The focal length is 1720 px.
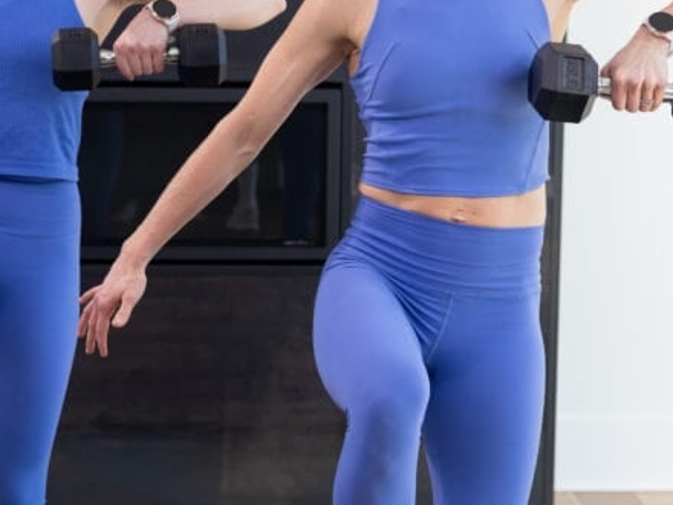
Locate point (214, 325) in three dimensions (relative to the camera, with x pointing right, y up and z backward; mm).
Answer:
(-336, -201, -4728)

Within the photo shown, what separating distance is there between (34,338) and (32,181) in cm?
27

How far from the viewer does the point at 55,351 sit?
2.94 meters

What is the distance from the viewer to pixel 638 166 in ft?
16.7

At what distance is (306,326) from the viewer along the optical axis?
4751 mm

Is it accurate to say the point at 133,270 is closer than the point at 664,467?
Yes

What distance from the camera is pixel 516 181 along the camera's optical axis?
270 centimetres

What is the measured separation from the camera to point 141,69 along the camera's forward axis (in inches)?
108

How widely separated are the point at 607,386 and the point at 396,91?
275 centimetres

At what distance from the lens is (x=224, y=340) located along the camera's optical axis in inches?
187

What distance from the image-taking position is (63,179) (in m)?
2.93

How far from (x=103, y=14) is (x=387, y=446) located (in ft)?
3.16

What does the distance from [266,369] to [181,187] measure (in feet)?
6.77

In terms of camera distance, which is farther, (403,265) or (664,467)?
(664,467)

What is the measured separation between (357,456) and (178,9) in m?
0.83

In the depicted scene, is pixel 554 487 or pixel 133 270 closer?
pixel 133 270

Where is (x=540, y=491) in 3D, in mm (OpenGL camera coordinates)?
(577, -678, -4922)

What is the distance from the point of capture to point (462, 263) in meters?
2.65

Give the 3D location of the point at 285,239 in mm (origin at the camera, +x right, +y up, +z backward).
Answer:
(-139, 35, -4629)

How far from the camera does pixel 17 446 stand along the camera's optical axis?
9.68 ft

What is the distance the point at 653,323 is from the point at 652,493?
0.51m
